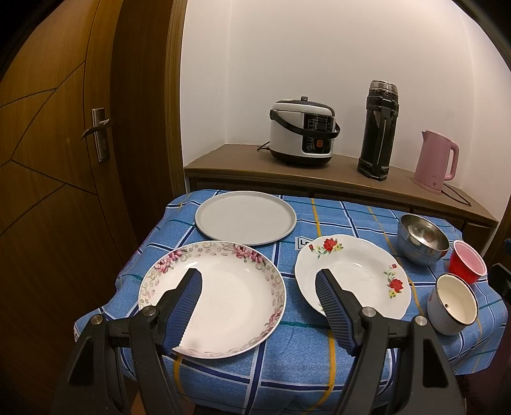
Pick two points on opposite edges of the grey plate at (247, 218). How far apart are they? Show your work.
Real size ≈ 19.9 cm
Edge pixels: (195, 212), (295, 223)
Size in the image = √((295 - 195)² + (223 - 212)²) = 101 px
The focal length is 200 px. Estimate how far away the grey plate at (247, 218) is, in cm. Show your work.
Depth = focal length × real size / size in the image = 200 × 19.9 / 101 = 39.4 cm
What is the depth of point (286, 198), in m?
0.474
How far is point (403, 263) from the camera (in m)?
0.281
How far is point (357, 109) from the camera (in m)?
0.688
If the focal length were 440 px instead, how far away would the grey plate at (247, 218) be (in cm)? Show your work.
Depth = focal length × real size / size in the image = 440 × 19.9 / 101 = 86.7 cm
